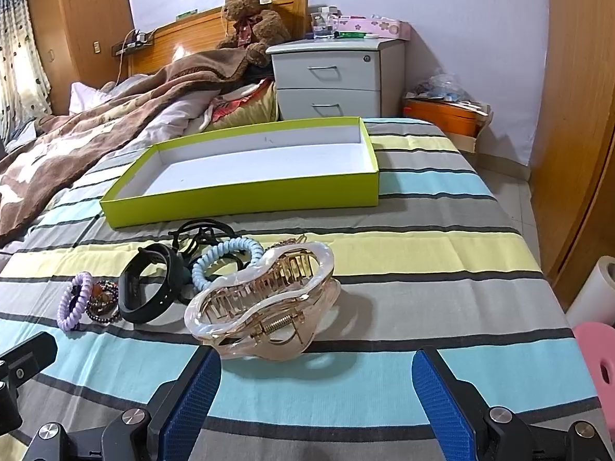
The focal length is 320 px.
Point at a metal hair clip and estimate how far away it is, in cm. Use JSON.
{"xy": [265, 310], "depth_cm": 15.5}
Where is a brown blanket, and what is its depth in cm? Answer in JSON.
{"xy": [50, 163], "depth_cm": 64.9}
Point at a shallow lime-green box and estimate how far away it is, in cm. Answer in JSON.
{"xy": [315, 163], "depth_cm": 33.7}
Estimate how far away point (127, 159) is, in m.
0.449
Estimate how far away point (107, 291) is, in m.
0.217
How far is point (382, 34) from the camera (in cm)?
97.4
